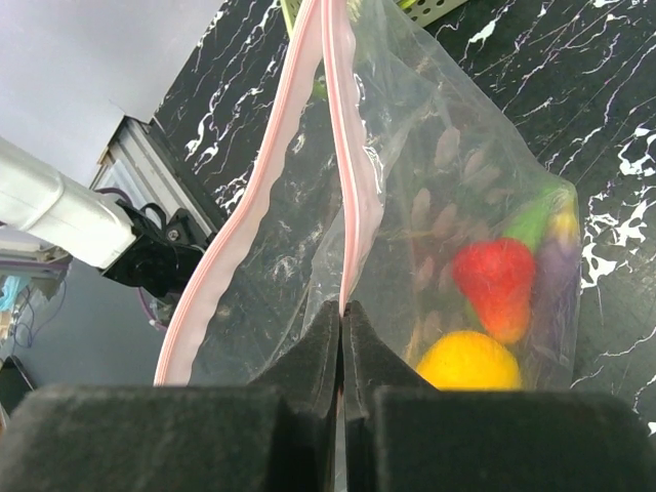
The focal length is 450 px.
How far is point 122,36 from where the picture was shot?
0.652 m

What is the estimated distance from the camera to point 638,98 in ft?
1.143

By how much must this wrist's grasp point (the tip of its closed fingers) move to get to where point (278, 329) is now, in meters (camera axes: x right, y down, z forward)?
(-0.045, 0.048, 0.219)

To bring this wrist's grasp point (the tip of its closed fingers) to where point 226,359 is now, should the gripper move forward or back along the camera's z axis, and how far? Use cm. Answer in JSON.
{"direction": "forward", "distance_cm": 24.5}

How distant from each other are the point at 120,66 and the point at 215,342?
49.8 centimetres

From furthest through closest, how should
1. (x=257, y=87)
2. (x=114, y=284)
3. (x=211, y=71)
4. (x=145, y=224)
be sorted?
(x=114, y=284), (x=211, y=71), (x=257, y=87), (x=145, y=224)

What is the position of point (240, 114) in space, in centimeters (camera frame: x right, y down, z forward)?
(-11.7, -17.7, 60.3)

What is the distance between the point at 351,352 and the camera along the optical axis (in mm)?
97

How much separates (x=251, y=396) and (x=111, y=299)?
74.7cm

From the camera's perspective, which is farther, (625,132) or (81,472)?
(625,132)

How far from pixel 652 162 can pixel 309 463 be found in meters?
0.395

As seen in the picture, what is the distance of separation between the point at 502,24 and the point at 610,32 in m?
0.095

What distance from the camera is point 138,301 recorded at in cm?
66.2

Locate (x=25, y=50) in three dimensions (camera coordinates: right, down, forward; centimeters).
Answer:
(-39.9, -25.7, 60.0)

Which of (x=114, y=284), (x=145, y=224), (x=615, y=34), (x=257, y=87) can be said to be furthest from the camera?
(x=114, y=284)

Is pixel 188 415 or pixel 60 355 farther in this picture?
pixel 60 355

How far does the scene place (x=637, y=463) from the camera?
2.9 cm

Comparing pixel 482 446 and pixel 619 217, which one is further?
pixel 619 217

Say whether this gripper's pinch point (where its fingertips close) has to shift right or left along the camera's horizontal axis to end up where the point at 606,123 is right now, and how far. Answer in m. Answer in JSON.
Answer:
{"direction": "right", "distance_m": 0.227}

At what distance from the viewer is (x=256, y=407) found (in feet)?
0.112

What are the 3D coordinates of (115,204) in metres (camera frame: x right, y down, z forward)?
(-0.224, -0.044, 0.477)

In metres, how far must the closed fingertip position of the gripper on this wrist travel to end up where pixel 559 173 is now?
0.309

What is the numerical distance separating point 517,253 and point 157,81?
2.133 feet

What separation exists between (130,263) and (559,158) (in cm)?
43.0

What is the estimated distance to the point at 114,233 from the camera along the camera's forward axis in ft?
1.497

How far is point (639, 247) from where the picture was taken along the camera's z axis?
33.4 centimetres

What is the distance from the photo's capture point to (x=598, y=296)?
1.130ft
